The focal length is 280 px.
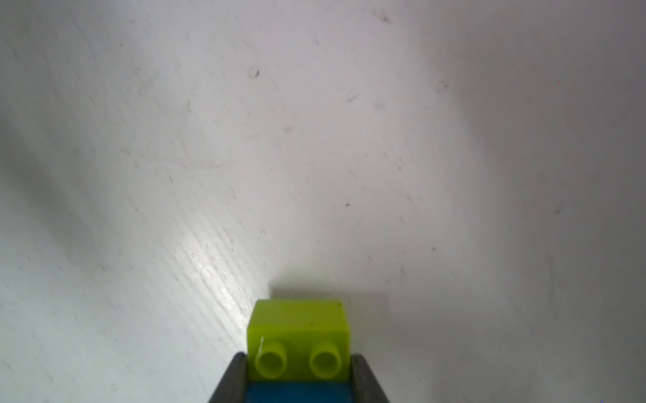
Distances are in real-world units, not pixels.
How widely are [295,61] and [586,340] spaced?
0.144 meters

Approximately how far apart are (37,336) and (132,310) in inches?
1.75

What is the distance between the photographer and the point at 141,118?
9.8 cm

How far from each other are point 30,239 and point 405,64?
156 mm

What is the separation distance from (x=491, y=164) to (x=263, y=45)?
0.290ft

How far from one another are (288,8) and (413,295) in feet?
0.348

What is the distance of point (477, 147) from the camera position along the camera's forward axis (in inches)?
4.17

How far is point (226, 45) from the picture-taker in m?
0.097

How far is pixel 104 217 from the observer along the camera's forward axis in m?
0.101

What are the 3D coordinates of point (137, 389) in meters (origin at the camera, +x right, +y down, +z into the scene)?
(-0.079, 0.075, 0.110)

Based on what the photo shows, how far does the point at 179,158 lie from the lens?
0.100m

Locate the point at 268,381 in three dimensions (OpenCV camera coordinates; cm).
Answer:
(-1.7, 5.1, 8.3)

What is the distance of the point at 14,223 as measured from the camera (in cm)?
10.0

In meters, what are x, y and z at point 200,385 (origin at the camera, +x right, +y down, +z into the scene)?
(-0.051, 0.072, 0.112)

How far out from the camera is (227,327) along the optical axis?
11.0cm

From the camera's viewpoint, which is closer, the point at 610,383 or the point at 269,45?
the point at 269,45

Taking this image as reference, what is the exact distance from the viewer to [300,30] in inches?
3.86

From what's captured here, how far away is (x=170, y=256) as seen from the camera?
0.343 feet

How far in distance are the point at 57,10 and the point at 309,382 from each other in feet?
0.485
